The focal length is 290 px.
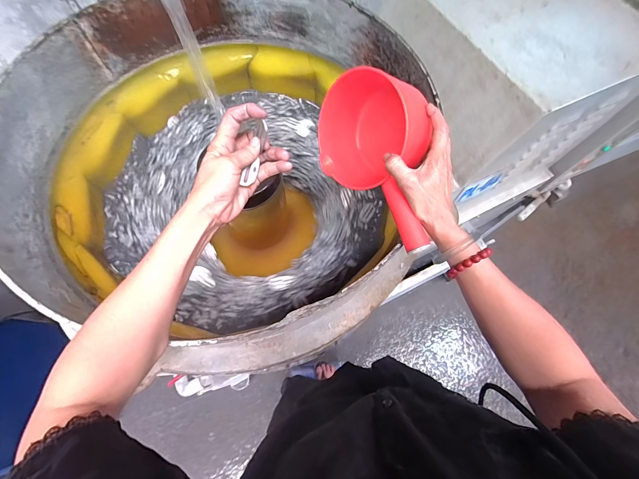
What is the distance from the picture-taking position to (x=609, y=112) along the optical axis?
65.2cm

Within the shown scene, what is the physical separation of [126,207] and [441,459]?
28.92 inches

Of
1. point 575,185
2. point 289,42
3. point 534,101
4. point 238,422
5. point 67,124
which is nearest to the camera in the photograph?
point 534,101

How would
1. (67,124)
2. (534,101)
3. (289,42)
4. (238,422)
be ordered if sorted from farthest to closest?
(238,422)
(289,42)
(67,124)
(534,101)

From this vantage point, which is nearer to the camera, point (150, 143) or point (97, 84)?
point (97, 84)

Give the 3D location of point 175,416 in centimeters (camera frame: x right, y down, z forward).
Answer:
(-69.8, 85.4, 140.8)

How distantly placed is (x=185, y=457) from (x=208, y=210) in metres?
1.558

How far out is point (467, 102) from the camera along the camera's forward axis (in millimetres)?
592

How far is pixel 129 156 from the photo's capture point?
706 mm

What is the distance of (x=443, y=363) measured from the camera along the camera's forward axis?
1519mm

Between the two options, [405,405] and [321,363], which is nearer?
[405,405]

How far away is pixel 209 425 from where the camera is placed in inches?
55.10

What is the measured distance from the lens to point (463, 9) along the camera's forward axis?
597 millimetres

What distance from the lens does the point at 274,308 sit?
58.6cm

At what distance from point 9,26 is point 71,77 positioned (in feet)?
3.050

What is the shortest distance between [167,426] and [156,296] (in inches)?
58.90

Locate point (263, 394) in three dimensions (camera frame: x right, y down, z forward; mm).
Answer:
(-276, 768, 1439)

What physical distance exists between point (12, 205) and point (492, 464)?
26.90 inches

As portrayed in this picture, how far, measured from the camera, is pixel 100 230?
61.9cm

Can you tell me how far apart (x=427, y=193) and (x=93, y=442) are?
1.239 ft

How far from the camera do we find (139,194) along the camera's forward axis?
693 millimetres

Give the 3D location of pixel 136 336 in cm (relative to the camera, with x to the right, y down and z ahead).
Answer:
(-17.1, 9.1, 27.1)

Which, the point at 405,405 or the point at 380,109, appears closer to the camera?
the point at 405,405
